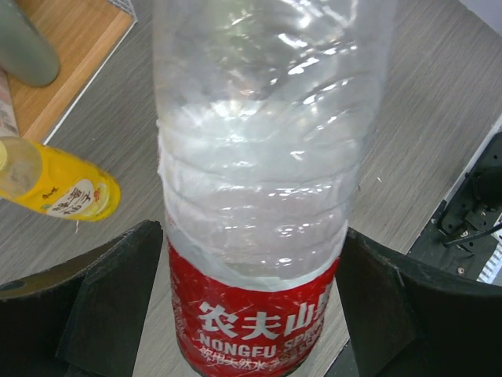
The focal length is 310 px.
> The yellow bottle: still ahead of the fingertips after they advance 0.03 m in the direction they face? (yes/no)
yes
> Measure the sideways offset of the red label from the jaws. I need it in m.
left 0.002
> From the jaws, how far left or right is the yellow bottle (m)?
left 0.157
